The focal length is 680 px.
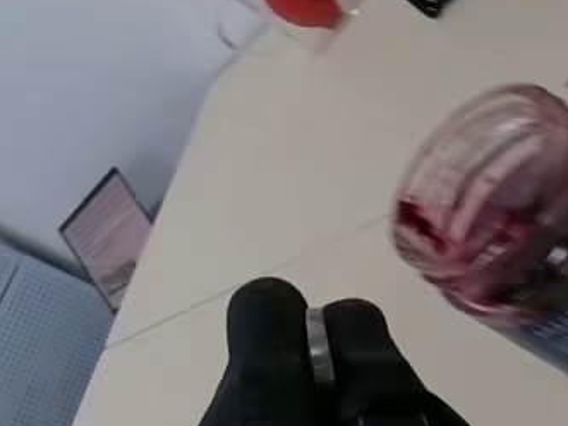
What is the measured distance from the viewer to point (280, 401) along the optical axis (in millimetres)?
69

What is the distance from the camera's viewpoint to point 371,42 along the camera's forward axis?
0.523 meters

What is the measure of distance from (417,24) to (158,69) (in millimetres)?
567

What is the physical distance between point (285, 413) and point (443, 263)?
0.374 feet

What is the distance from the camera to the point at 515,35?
0.356 metres

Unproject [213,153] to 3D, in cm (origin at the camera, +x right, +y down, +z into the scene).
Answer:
(-7.8, -6.4, 75.3)

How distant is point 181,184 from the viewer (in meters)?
0.824

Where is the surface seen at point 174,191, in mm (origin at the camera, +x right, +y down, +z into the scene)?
(-135, -25, 831)

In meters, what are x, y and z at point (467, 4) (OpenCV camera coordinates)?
(0.108, -0.122, 0.420)

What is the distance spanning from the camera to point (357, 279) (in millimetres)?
361

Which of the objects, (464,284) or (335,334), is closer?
(335,334)

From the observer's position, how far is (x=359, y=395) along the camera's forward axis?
0.072 m

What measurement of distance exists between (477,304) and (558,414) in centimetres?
6.7

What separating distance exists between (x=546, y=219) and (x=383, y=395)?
0.338 ft

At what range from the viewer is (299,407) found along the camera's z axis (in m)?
0.069

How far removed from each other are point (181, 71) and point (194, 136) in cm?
11.2

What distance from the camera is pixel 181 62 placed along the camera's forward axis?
3.070 ft

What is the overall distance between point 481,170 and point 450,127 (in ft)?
0.065

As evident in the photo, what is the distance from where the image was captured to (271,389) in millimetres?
72
